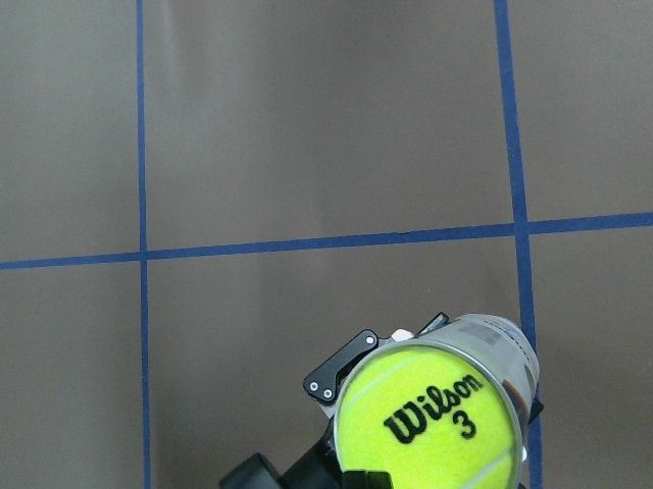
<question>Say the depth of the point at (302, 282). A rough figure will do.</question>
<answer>45 cm</answer>
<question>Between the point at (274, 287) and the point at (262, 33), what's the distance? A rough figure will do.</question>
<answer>26 cm</answer>
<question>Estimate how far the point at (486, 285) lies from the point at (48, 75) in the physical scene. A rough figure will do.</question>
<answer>60 cm</answer>
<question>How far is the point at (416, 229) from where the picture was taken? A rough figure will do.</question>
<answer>41 cm</answer>
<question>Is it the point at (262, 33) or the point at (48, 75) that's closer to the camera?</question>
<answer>the point at (262, 33)</answer>
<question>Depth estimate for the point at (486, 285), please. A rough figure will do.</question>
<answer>38 cm</answer>
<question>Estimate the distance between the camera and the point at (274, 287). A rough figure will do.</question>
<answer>46 cm</answer>
